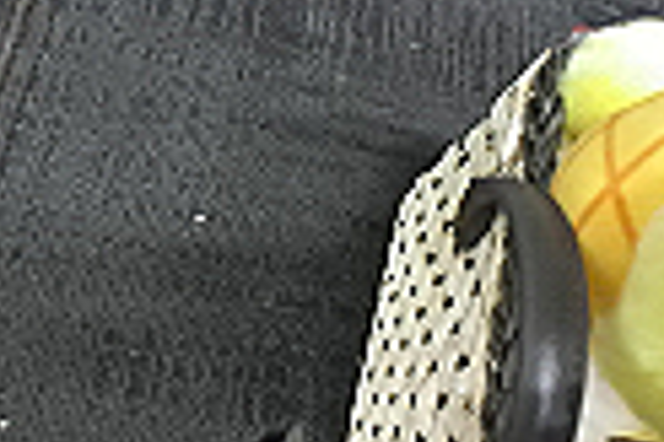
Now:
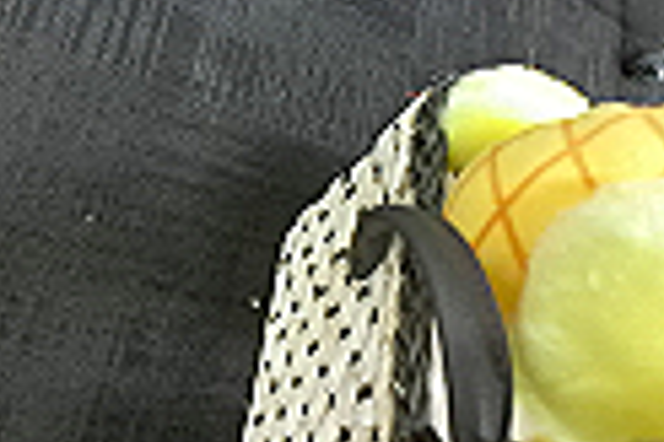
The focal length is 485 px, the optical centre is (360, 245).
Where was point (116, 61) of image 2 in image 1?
[213, 21]
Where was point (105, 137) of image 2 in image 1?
[209, 113]
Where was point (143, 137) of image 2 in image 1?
[255, 108]
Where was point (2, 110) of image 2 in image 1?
[83, 91]
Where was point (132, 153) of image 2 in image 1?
[244, 129]
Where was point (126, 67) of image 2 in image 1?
[226, 26]
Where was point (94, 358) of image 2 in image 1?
[224, 413]
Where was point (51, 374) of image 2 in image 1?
[168, 441]
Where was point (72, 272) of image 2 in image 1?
[185, 292]
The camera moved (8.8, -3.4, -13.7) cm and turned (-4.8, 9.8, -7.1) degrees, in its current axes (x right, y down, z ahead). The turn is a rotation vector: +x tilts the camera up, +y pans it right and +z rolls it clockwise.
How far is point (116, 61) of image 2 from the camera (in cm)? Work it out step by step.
Same point in image 1: (213, 21)
Lens distortion: small
With the camera's turn undone = (213, 21) rotated by (4.8, -9.8, 7.1) degrees = (143, -72)
Shift in y = -72 - 61 = -133 px
Pixels from centre = -72 - 245 = -317 px
Depth = (focal length * move down - pixels from centre * move ahead) / shift = (485 * (-3.4) - (-317) * (-13.7)) / (-133) = (-1649 - 4342.9) / (-133) = -5991.9 / (-133) = 45.1 cm
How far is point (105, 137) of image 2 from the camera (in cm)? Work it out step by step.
Same point in image 1: (209, 113)
Lens distortion: small
With the camera's turn undone = (209, 113) rotated by (4.8, -9.8, 7.1) degrees = (128, 32)
Shift in y = 32 - 137 = -105 px
Pixels from centre = 32 - 245 = -213 px
Depth = (focal length * move down - pixels from centre * move ahead) / shift = (485 * (-3.4) - (-213) * (-13.7)) / (-105) = (-1649 - 2918.1) / (-105) = -4567.1 / (-105) = 43.5 cm
